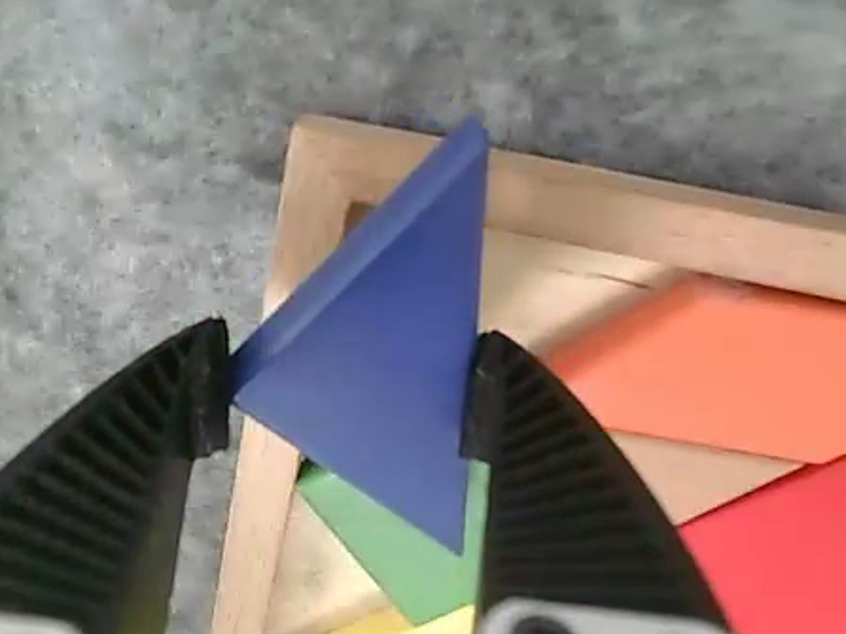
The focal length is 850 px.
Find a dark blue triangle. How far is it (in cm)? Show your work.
Location: (352, 371)
Edges: (264, 322), (475, 336)
Size in the image = √((475 - 264)² + (336 - 322)²) = 211 px
Actual size ≈ 3.0 cm
Depth = focal length · actual size / size in the image = 850 · 3.0 / 211 = 12.1 cm
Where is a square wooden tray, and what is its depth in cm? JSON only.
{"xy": [585, 237], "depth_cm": 12.5}
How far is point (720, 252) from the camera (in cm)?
12.2
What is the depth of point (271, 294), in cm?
13.4
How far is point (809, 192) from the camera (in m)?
0.125
